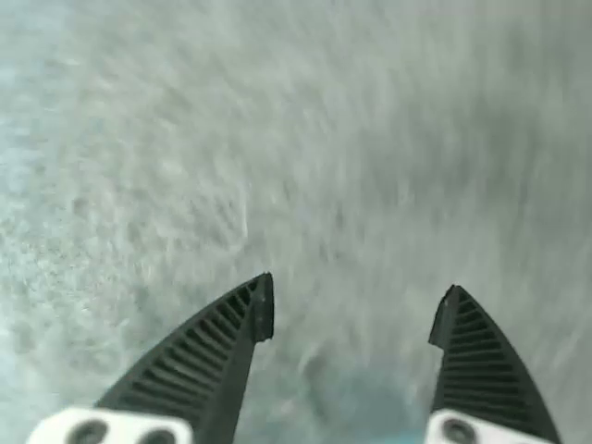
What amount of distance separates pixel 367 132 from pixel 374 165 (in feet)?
0.048

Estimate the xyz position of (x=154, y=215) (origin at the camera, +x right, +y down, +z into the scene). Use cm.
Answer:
(-7.2, -0.3, 20.0)

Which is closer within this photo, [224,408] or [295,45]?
[224,408]

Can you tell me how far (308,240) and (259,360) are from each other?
0.198ft

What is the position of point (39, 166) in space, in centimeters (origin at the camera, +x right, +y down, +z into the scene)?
(-13.3, -2.8, 21.0)

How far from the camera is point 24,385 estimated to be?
21.8cm

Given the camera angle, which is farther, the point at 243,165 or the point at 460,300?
the point at 243,165

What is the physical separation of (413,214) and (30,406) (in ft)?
0.718

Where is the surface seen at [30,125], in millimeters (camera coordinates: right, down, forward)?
(-138, -49, 211)

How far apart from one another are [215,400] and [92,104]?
17.5cm

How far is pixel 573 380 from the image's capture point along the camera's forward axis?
17.2cm

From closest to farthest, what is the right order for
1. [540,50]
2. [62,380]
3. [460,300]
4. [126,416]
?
[126,416] < [460,300] < [540,50] < [62,380]

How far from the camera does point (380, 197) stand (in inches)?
7.17

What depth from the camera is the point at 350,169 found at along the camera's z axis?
0.184 meters

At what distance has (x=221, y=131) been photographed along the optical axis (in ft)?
0.633

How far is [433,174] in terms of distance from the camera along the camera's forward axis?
0.179m

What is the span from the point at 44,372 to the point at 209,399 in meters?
0.179

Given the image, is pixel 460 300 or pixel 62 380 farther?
pixel 62 380

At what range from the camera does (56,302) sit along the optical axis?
21.2cm

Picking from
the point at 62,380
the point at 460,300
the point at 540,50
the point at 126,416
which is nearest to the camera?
the point at 126,416

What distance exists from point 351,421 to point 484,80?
0.521 feet

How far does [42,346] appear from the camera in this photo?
214 mm

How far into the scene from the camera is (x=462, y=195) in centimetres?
17.7
